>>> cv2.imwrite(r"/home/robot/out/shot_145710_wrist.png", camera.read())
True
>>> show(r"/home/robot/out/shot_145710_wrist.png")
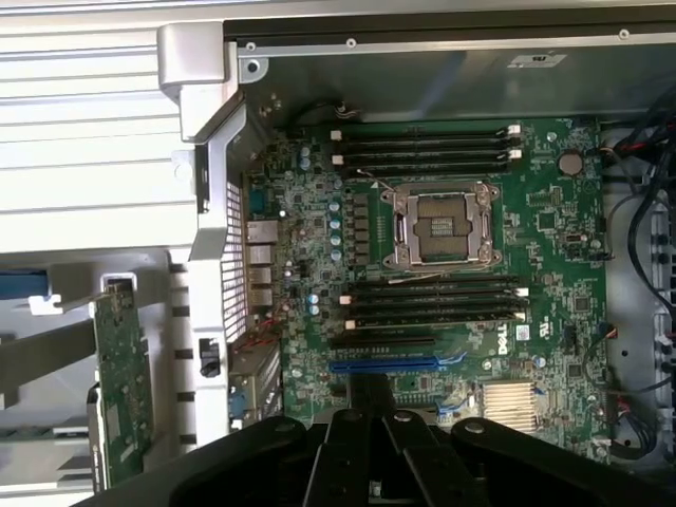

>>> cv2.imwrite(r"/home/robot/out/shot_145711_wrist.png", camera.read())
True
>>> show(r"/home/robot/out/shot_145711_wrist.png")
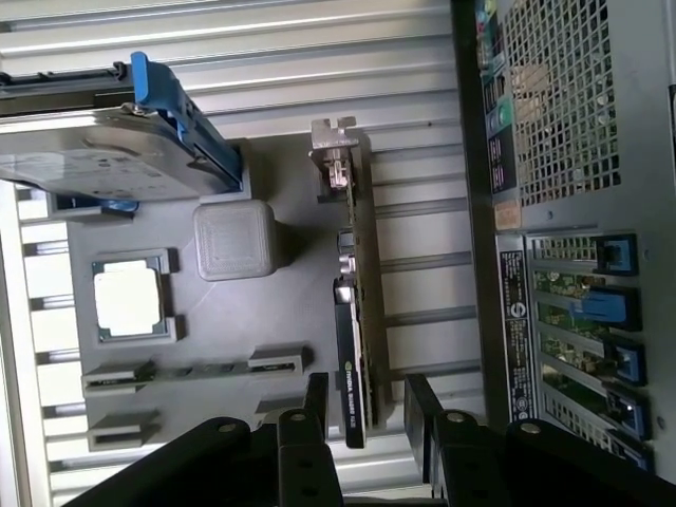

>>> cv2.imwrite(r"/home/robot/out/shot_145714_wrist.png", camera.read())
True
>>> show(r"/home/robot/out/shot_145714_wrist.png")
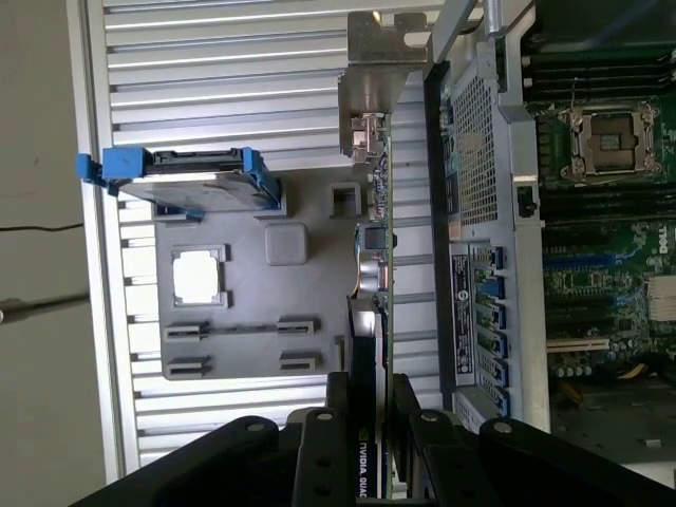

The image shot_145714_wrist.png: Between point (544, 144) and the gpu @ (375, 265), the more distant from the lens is point (544, 144).
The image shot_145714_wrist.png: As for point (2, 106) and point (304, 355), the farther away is point (2, 106).
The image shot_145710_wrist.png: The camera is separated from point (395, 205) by 35.0 cm.
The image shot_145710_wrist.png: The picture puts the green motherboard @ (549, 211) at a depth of 35.7 cm.
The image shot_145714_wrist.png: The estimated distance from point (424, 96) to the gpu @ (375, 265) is 31.2 cm.
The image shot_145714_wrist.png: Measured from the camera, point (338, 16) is 42.3 cm away.
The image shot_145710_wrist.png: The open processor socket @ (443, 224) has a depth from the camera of 35.3 cm.
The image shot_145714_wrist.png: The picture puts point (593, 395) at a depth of 38.0 cm.
